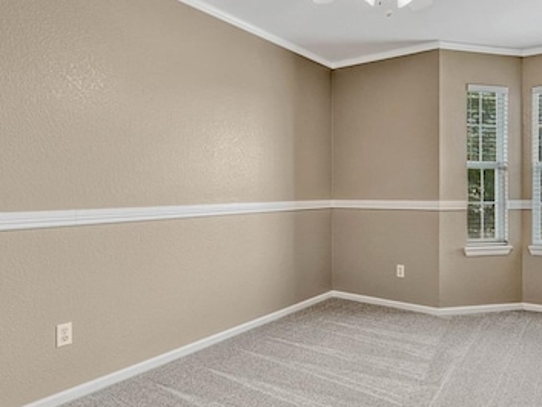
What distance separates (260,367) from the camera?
2749 millimetres

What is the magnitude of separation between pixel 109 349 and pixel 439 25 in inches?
128

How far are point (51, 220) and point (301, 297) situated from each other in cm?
229

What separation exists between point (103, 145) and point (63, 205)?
40 cm

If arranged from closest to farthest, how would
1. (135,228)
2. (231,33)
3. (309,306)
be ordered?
(135,228), (231,33), (309,306)

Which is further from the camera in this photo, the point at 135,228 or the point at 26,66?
the point at 135,228

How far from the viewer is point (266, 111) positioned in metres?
3.67

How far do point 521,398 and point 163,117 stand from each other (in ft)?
8.98

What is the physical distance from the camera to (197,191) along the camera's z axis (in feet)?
10.4

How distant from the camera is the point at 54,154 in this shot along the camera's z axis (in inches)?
97.6

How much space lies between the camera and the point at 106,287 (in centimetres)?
267

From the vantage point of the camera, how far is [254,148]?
3.57 m

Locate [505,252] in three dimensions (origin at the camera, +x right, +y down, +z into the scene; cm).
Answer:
(219, 46, 360)

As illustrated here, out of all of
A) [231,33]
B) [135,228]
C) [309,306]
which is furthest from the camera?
[309,306]

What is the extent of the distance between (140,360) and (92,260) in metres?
0.71

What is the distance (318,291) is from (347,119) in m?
1.78

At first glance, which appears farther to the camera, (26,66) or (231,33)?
(231,33)

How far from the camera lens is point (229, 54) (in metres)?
3.34

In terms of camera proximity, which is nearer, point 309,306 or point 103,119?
point 103,119

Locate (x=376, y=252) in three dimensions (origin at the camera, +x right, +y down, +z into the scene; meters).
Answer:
(1.07, 0.49, 4.06)

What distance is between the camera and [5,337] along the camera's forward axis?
2.31m

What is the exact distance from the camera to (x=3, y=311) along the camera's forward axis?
7.56ft

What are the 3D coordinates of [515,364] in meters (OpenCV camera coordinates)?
(1.58, 1.05, 2.48)
